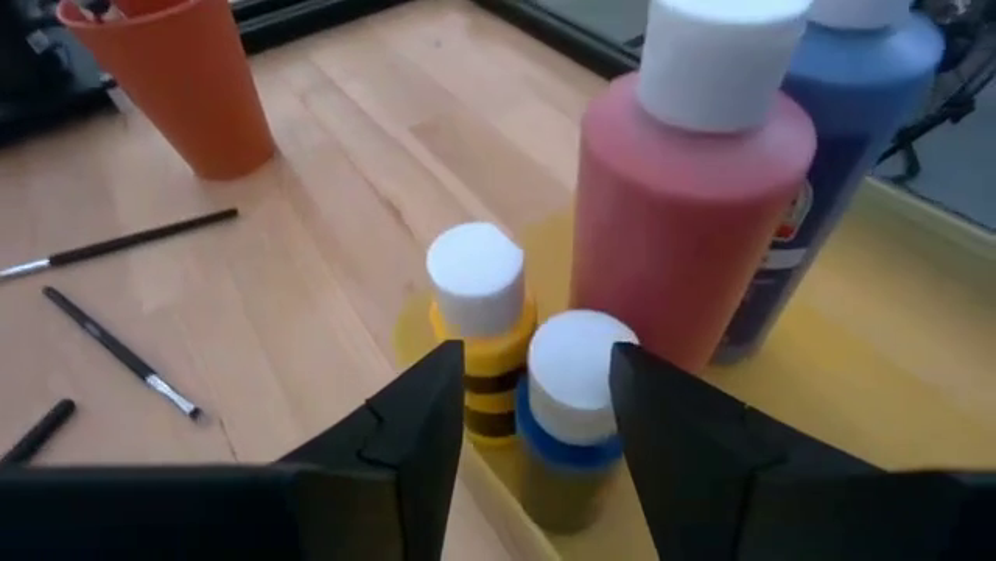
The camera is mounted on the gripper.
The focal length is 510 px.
If the small yellow bottle located at 483,310 were in the middle of the frame, which direction, left or right, would the camera turn to put the red bottle located at 696,139 there instead?

Right.

If some code reports x(the blue bottle located at 866,59) > x(the small yellow bottle located at 483,310) for this photo, which way across the image, right or left, does its x-axis run?

Right.

Suppose the picture is rotated 270 degrees clockwise. Is the red bottle located at 696,139 then in the top or bottom half?

Top.

Does the right side of the frame lie nearer to the blue bottle located at 866,59 than the left side does?

Yes.

